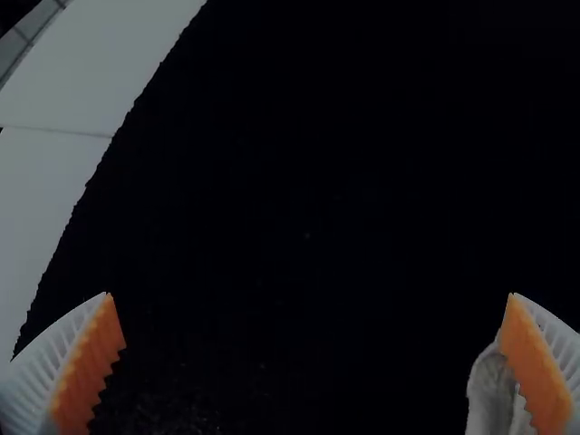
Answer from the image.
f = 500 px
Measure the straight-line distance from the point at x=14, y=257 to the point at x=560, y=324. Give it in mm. Close to 341 mm.
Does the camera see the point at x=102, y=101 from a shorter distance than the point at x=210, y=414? no
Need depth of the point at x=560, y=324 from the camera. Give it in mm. 95 mm or so.
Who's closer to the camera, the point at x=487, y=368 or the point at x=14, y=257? Looks like the point at x=487, y=368.
